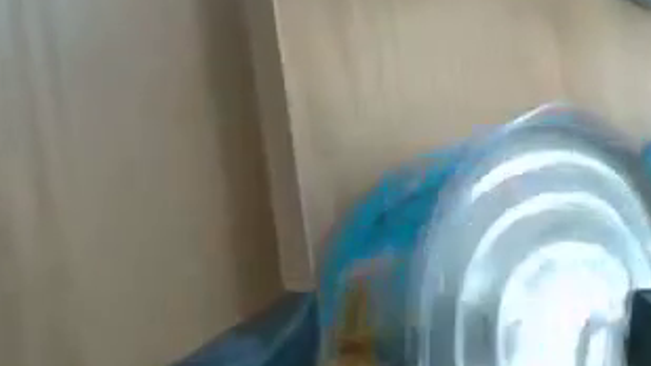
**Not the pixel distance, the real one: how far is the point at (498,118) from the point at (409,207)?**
6 cm

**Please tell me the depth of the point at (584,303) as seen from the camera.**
12 cm

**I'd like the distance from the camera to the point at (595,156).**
13 cm

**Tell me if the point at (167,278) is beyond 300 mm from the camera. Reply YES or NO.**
NO

